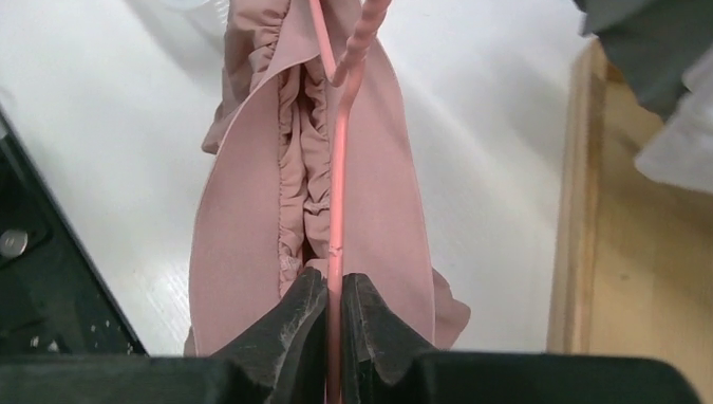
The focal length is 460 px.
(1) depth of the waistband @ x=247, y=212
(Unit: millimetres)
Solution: 202 mm.
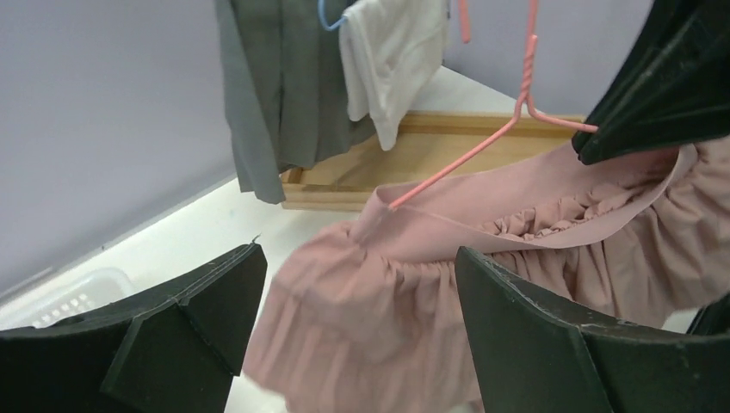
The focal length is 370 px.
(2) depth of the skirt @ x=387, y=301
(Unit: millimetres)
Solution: 250 mm.
